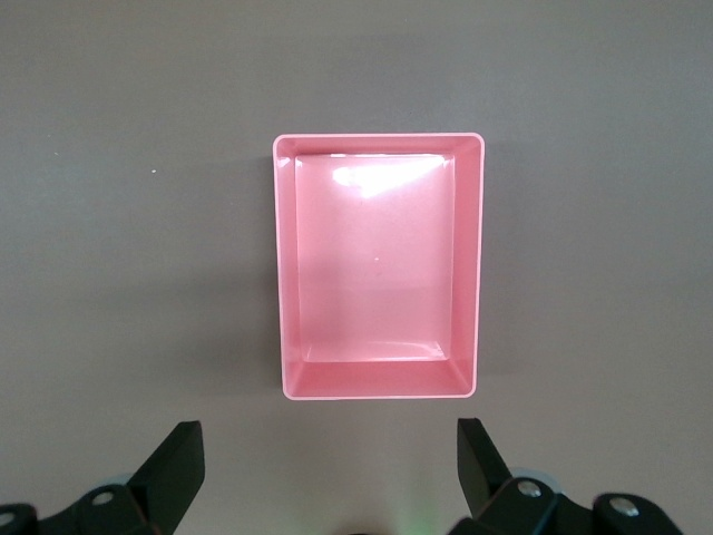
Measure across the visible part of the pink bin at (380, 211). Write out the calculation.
Physical size ≈ 32.3 cm
Edge pixels: (379, 134), (379, 397)
Size in the image = 397 − 134 = 263 px
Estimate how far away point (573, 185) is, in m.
0.590
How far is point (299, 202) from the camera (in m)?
0.595
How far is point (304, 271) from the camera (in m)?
0.612
